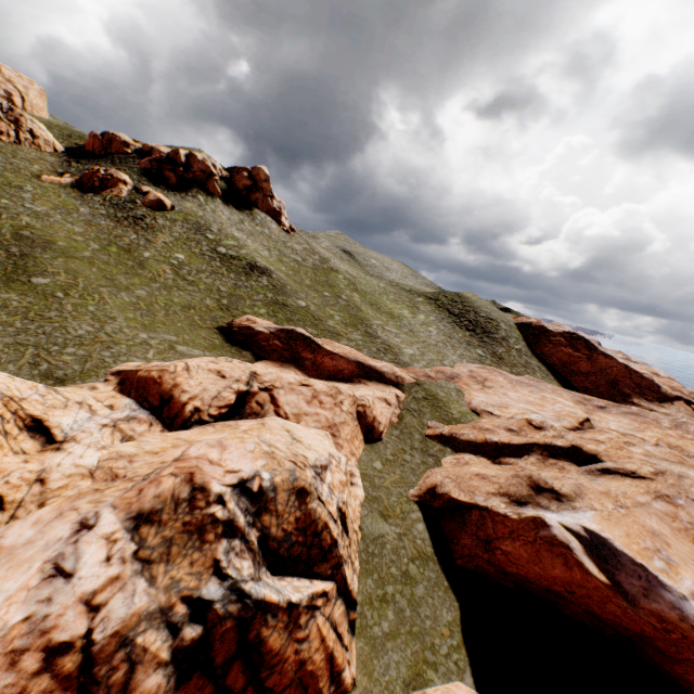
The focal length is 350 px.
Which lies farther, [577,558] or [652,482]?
[652,482]

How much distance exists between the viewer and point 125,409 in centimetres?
1911

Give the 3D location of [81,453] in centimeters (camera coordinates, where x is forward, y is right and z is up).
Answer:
(1570, -1199, -483)

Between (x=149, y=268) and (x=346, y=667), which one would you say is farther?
(x=149, y=268)

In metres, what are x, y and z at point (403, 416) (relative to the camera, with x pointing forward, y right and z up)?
(30.28, 4.97, -6.10)

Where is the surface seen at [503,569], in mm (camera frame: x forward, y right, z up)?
(19078, 8615, -12252)

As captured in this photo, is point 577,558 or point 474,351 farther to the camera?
point 474,351

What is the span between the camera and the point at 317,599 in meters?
13.1

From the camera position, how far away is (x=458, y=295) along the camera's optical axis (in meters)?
63.2

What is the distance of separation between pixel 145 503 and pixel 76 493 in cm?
441

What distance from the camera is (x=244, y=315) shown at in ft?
117

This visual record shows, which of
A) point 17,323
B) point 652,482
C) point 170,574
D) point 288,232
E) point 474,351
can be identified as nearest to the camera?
point 170,574

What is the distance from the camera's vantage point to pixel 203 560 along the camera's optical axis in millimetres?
11375

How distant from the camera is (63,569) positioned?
33.1ft

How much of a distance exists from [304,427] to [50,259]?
27003mm

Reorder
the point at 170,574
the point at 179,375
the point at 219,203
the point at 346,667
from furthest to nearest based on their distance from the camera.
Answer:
the point at 219,203 → the point at 179,375 → the point at 346,667 → the point at 170,574

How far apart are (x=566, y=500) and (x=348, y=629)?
1387 centimetres

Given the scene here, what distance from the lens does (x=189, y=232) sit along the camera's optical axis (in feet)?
144

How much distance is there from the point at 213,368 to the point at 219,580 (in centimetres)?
1413

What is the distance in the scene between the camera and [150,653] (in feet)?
31.4

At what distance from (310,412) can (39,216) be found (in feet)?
114

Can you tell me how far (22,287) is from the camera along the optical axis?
25.2m

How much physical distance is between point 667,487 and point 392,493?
18716 millimetres
